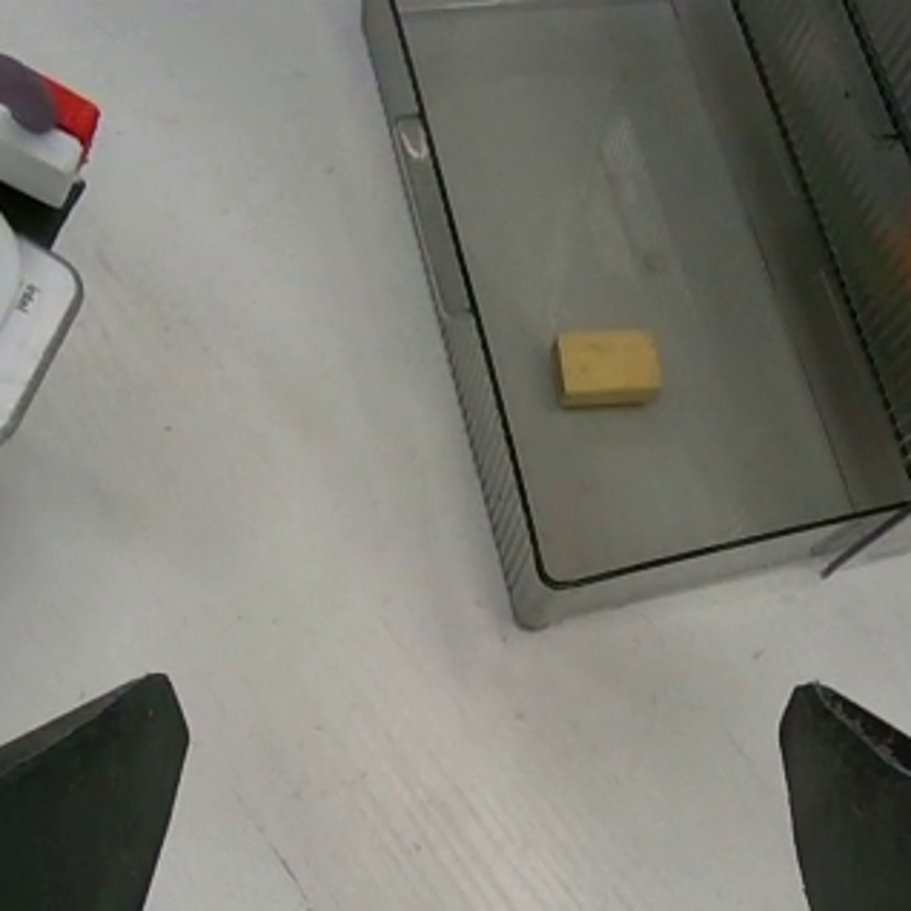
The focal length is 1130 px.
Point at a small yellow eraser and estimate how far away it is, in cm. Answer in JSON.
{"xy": [605, 368], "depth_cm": 36.2}
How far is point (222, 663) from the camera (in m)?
0.33
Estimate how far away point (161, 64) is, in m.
0.39
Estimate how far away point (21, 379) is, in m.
0.21
